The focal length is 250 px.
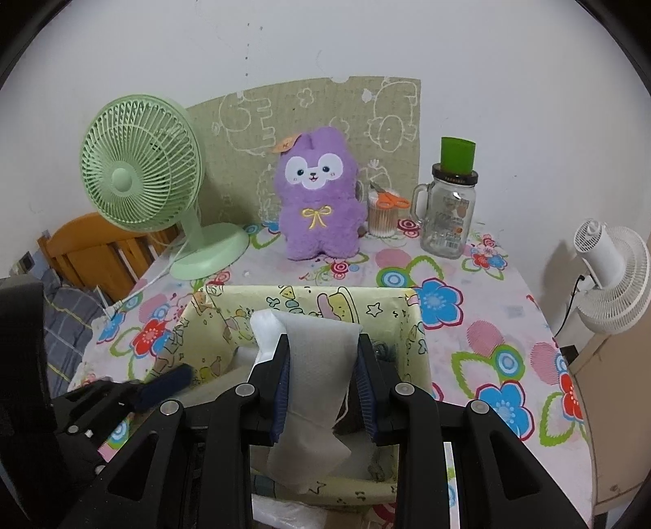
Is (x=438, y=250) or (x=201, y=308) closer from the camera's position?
(x=201, y=308)

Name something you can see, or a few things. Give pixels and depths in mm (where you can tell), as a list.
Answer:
- white fan (610, 277)
- white fabric pack (317, 374): 118 mm
- yellow cartoon-print fabric box (418, 338): 157 mm
- green desk fan (142, 171): 232 mm
- purple plush toy (319, 200): 356 mm

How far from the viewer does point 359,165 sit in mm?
428

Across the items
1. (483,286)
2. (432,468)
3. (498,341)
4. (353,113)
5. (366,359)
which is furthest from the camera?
(353,113)

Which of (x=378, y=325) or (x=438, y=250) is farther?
(x=438, y=250)

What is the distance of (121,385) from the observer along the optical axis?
0.372ft

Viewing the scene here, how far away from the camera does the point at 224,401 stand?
7.0 cm

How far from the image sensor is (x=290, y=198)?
371 mm

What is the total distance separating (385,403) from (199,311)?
190 millimetres

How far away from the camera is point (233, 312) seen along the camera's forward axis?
226 mm

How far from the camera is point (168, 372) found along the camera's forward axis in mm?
145

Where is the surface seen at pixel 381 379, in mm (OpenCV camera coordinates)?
(21, 37, 84)

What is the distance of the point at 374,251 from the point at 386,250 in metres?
0.02

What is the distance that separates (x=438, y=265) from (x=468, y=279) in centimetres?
5.3

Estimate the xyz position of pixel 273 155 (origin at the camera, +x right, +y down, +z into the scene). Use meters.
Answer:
(-0.095, -0.234, 0.428)

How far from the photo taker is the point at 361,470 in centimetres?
16.5

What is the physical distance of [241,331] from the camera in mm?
243

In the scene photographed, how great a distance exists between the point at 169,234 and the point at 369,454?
23.56 inches
